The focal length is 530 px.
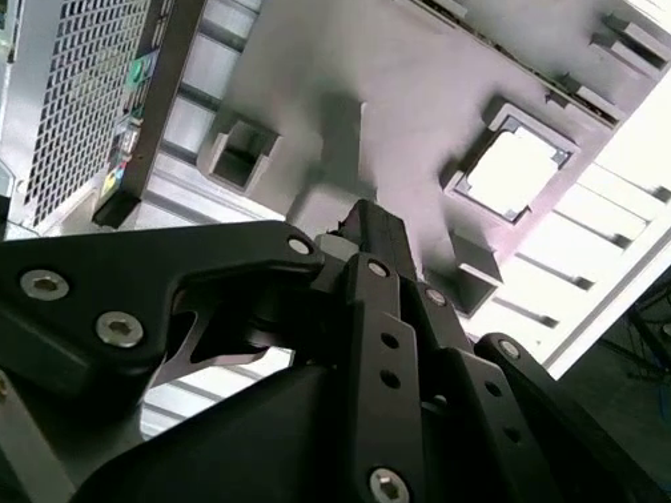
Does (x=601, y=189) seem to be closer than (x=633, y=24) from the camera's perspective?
No

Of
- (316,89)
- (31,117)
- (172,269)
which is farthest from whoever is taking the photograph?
(316,89)

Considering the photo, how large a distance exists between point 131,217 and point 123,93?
95 millimetres

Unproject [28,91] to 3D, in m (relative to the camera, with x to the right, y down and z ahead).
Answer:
(-0.099, -0.052, 0.170)

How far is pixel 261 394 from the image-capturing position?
0.077m

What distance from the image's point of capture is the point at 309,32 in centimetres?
30.0

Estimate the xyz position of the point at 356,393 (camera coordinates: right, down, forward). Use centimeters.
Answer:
(0.3, 2.0, 7.5)

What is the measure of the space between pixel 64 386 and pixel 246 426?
24 mm

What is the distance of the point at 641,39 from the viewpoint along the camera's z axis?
0.271m

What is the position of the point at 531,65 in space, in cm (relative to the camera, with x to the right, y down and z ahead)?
(11.2, -10.6, 30.3)

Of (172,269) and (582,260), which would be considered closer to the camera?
(172,269)

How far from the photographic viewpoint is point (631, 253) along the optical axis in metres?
0.369

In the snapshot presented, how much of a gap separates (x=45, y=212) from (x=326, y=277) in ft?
0.562

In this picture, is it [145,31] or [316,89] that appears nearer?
[145,31]

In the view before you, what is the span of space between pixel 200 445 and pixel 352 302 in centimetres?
4.4

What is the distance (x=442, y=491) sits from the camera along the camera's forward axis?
0.075 meters

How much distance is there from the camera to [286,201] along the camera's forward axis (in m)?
0.353

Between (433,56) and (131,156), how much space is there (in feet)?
0.623

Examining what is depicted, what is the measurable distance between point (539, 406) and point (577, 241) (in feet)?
0.964

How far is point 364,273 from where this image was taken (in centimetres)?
11.4

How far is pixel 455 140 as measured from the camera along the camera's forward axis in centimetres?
32.7

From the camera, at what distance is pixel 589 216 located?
1.170 feet

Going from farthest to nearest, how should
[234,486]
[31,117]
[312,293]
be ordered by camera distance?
[31,117]
[312,293]
[234,486]
